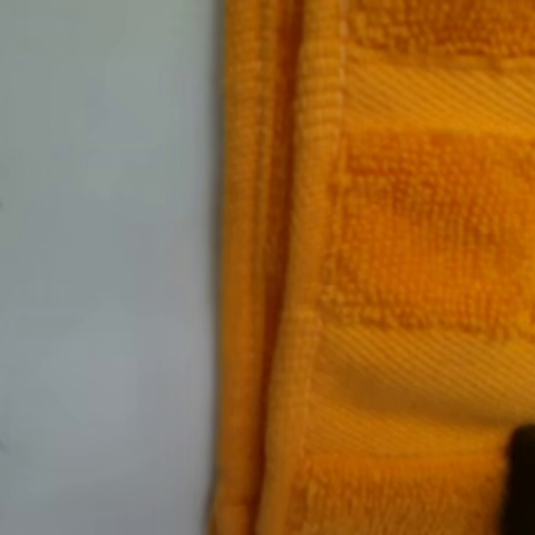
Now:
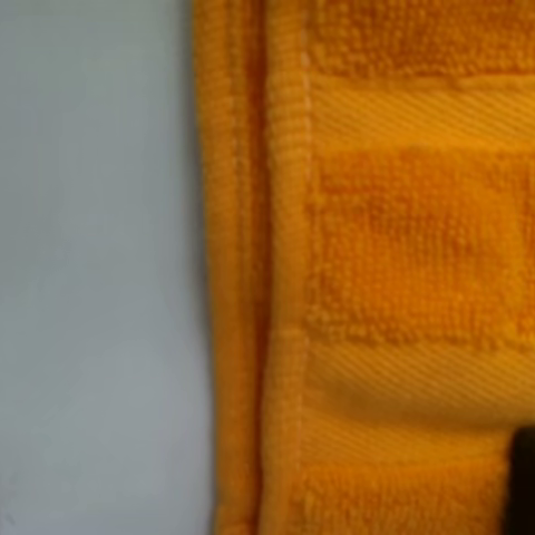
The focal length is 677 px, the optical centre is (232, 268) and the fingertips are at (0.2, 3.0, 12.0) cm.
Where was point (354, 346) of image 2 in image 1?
[367, 329]
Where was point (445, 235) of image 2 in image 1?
[467, 222]
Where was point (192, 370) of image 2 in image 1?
[196, 344]
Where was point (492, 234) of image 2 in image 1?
[515, 224]
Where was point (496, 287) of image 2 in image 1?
[515, 277]
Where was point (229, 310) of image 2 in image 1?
[239, 283]
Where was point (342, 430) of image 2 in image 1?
[349, 419]
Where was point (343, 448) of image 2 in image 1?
[349, 438]
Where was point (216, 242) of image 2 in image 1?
[232, 212]
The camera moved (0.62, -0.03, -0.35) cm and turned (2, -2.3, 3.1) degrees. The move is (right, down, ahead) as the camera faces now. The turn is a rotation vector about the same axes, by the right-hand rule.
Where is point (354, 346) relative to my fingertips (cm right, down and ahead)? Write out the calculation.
Match in image 1: (367, 329)
Lens distortion: small
With the camera's turn undone = (367, 329) rotated by (-2, 2.3, -3.1) degrees = (400, 345)
Disparity in x = 400 - 354 = 46 px
Pixels from centre = 400 - 232 = 168 px
Depth = (focal length * move right - pixels from centre * move ahead) / disparity = (677 * 0.62 - 168 * (-0.35)) / 46 = (419.74 - (-58.8)) / 46 = 478.54 / 46 = 10.4 cm
Right of the camera = (x - centre x) * depth / focal length = (354 - 232) * 10.4 / 677 = 1.9 cm
Down from the camera = (y - centre y) * depth / focal length = (346 - 268) * 10.4 / 677 = 1.2 cm
Offset = (right, down, depth) - fingertips = (1.9, 1.2, 10.4) - (0.2, 3.0, 12.0) = (1.7, -1.8, -1.6) cm
Between the fingers? no
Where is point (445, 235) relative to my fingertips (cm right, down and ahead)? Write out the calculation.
Match in image 1: (467, 222)
Lens distortion: small
With the camera's turn undone = (467, 222) rotated by (-2, 2.3, -3.1) degrees = (495, 232)
Disparity in x = 495 - 445 = 50 px
Pixels from centre = 495 - 232 = 263 px
Depth = (focal length * move right - pixels from centre * move ahead) / disparity = (677 * 0.62 - 263 * (-0.35)) / 50 = (419.74 - (-92.05)) / 50 = 511.79 / 50 = 10.2 cm
Right of the camera = (x - centre x) * depth / focal length = (445 - 232) * 10.2 / 677 = 3.2 cm
Down from the camera = (y - centre y) * depth / focal length = (235 - 268) * 10.2 / 677 = -0.5 cm
Offset = (right, down, depth) - fingertips = (3.2, -0.5, 10.2) - (0.2, 3.0, 12.0) = (3.0, -3.5, -1.8) cm
Between the fingers? no
